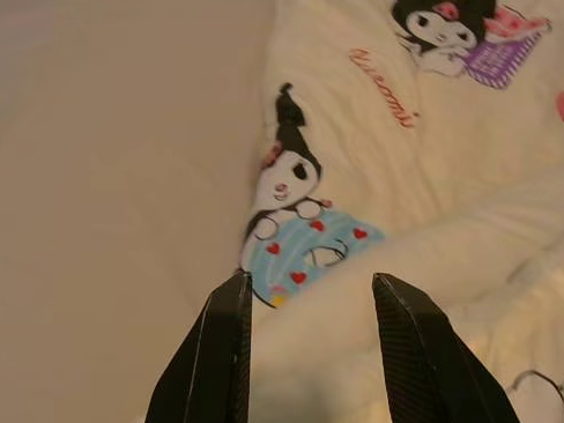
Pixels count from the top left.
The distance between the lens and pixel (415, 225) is 48.3 cm.
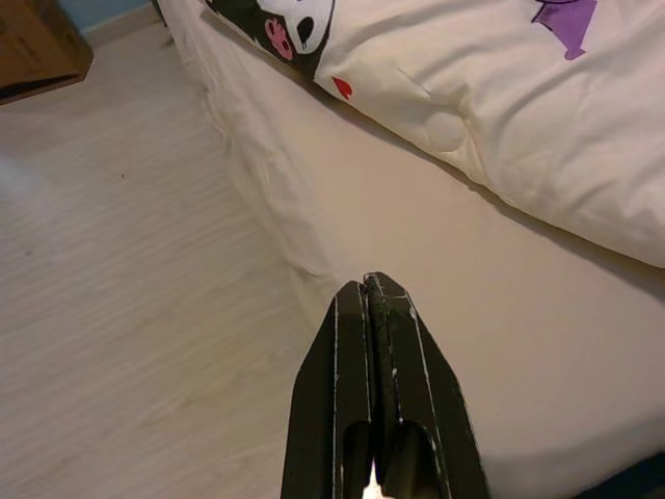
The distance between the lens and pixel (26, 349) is 83.4 cm.
